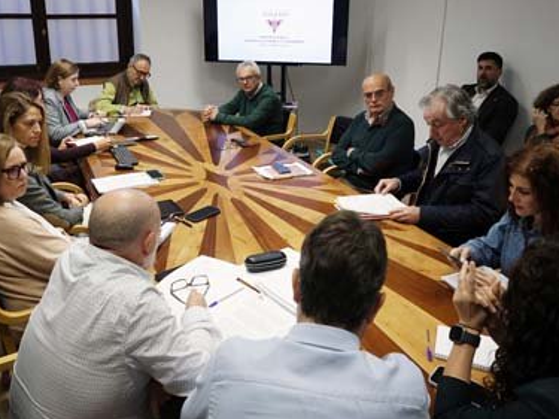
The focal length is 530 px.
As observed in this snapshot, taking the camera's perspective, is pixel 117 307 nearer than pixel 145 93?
Yes

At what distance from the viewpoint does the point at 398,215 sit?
2.25m

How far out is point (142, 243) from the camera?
131cm

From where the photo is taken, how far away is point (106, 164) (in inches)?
118

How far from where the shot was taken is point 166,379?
48.0 inches

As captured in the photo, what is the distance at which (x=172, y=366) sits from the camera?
1.21 m

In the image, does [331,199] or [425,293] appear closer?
[425,293]

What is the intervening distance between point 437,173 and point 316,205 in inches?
23.9

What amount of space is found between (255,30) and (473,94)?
7.86 feet

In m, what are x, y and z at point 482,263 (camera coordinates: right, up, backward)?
(0.73, -0.19, -1.94)

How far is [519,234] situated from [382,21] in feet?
14.2

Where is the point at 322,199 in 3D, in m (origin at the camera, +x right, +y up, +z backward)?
(0.20, 0.05, -2.49)

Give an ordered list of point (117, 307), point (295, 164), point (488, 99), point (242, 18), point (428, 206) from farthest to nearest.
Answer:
point (242, 18) → point (488, 99) → point (295, 164) → point (428, 206) → point (117, 307)

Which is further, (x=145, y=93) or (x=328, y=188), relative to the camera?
(x=145, y=93)

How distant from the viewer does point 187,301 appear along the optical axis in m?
1.55

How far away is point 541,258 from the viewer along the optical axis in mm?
1111

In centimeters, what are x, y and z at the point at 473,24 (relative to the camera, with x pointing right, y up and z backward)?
(165, 159, -447)

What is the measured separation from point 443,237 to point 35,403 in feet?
5.83

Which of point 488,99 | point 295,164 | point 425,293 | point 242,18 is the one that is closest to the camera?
point 425,293

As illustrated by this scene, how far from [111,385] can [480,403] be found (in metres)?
0.81

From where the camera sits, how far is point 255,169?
9.66ft

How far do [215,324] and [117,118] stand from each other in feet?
10.1

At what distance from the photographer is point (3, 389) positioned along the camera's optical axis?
7.82 feet
